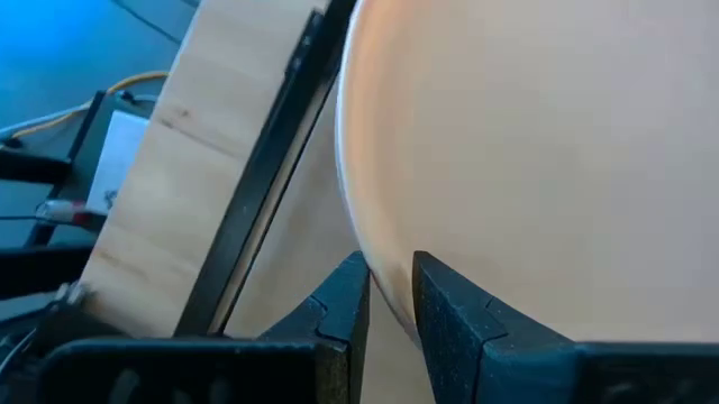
Prompt: Tell me which of pixel column 603, row 60 and the black frame bar at column 264, row 192 sits nearer to the lens.
Response: Pixel column 603, row 60.

Prompt: If you stretched a string from the black frame bar at column 264, row 192 straight to pixel column 117, row 176, how long would it be? Roughly is fine.
Response: About 966 millimeters apart.

Prompt: pixel column 61, row 30 further from lens than pixel column 448, row 241
(Y/N)
Response: Y

Prompt: Of pixel column 312, row 269 and pixel column 461, row 284, which is a longer way from the camera?
Response: Pixel column 312, row 269, by depth.

Prompt: From this vantage point, how far off is pixel column 123, row 249? Roughly is fine.
Response: Roughly 337 millimeters.

